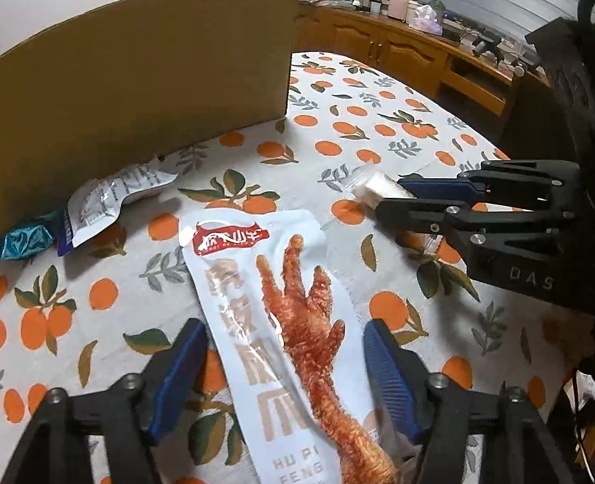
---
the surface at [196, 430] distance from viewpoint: 91 mm
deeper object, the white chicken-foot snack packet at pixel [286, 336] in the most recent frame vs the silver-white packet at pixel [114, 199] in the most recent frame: the silver-white packet
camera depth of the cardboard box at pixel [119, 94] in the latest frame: 134 mm
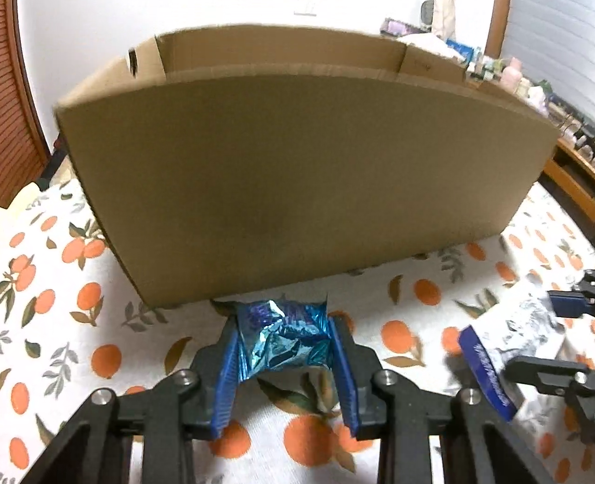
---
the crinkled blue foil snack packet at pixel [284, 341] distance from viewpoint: 101 mm
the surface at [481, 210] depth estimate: 179 mm
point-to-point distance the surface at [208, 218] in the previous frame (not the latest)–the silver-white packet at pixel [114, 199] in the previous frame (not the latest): 59 mm
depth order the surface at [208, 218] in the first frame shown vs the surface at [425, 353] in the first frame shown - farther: the surface at [208, 218] in the first frame shown
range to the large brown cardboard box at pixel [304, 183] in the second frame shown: 116 mm
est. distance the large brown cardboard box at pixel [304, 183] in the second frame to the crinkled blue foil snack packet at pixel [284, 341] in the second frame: 63 mm
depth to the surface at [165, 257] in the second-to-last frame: 140 mm
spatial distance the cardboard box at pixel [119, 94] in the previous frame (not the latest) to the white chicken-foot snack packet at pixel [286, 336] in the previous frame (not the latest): 169 mm
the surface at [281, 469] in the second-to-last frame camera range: 85 mm
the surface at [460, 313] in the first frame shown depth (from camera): 133 mm
